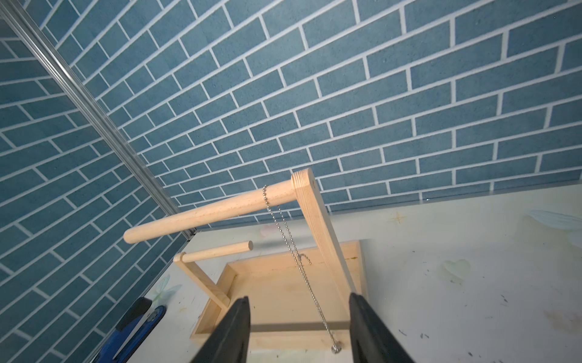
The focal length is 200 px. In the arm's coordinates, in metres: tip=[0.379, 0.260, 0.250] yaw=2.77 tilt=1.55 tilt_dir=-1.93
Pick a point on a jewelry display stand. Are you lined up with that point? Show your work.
Jewelry display stand: at (323, 226)
Where the gripper would land, going straight down: below the image
Offset right in the image ≈ 0.013 m
Offset up in the image ≈ 0.090 m
Image right, in the arm's axes = (cos(yaw), sin(yaw)) = (cos(2.77), sin(2.77)) = (-0.932, 0.363)
Image up, in the arm's axes = (-sin(yaw), cos(yaw)) = (-0.363, -0.932)
Move = offset right × image right + offset up × image up = 0.013 × (-0.932, 0.363) + 0.090 × (-0.363, -0.932) = (-0.045, -0.079) m
Target = tip + move = (0.379, 0.260) + (-0.045, -0.079) = (0.334, 0.181) m
Distance to move = √((-0.045)² + (-0.079)²) = 0.091 m
Lined up (within 0.02 m)? 0.091 ≥ 0.02, so no
